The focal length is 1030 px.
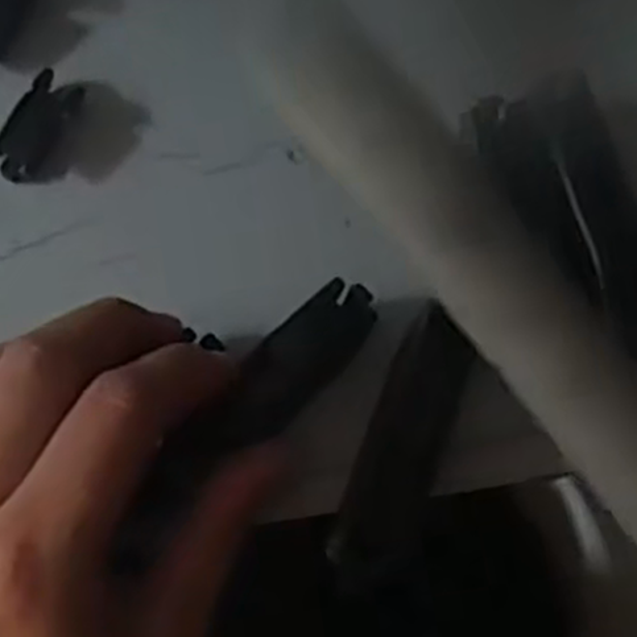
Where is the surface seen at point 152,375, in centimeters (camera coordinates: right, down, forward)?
(-3.5, 1.2, 21.6)

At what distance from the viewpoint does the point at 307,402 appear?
0.851ft

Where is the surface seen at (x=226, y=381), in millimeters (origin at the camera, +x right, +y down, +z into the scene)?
(-22, 15, 243)

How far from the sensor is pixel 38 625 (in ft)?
0.628

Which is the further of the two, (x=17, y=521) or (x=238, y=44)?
(x=238, y=44)

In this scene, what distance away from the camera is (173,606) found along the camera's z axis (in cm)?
22.6

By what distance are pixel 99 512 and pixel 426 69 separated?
0.492 feet

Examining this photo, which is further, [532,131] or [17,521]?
[532,131]

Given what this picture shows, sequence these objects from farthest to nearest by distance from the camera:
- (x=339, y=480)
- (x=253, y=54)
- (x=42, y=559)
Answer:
1. (x=253, y=54)
2. (x=339, y=480)
3. (x=42, y=559)

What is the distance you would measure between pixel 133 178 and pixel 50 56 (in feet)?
0.134

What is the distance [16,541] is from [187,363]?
2.30 inches

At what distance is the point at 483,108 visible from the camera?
0.276 m

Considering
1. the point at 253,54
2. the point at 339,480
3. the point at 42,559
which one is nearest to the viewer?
the point at 42,559

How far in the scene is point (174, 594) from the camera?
227 millimetres

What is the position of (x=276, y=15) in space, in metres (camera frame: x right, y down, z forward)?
(-0.012, -0.082, 0.291)

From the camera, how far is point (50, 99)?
0.888 feet

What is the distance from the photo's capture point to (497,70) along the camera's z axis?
280mm

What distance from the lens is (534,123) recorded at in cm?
27.3

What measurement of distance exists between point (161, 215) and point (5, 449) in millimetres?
91

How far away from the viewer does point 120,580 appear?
0.720ft

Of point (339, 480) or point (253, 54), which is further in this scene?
point (253, 54)

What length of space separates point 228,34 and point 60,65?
0.153 ft
